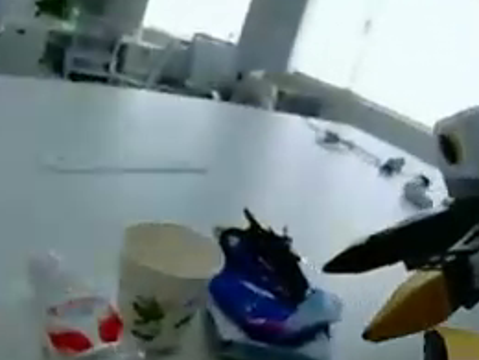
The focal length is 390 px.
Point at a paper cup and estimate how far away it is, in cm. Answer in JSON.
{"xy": [172, 261], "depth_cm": 27.5}
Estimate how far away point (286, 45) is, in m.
3.020
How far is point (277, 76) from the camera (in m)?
3.040
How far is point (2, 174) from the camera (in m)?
0.463
